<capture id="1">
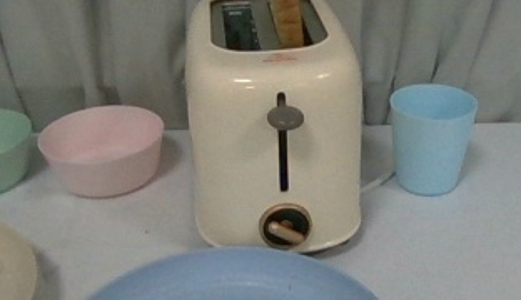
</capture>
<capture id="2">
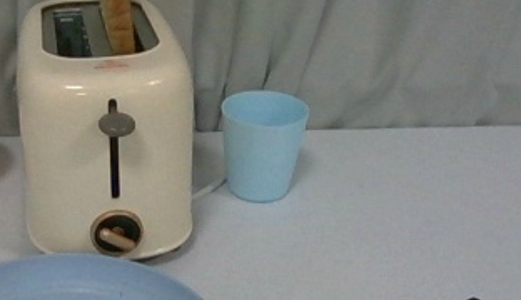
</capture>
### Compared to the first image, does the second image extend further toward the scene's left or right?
right

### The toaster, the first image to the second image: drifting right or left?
left

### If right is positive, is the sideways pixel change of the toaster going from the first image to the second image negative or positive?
negative

